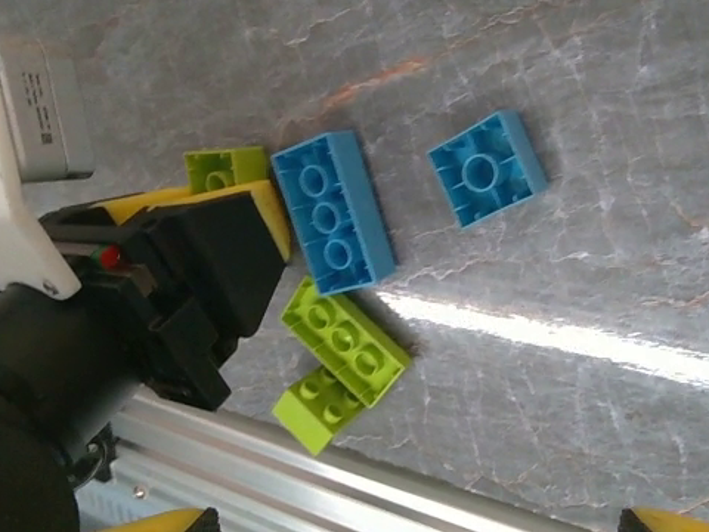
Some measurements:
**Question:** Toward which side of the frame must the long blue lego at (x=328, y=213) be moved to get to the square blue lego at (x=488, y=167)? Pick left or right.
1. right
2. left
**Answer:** 1

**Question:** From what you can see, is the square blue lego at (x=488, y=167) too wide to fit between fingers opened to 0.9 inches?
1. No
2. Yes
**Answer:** 2

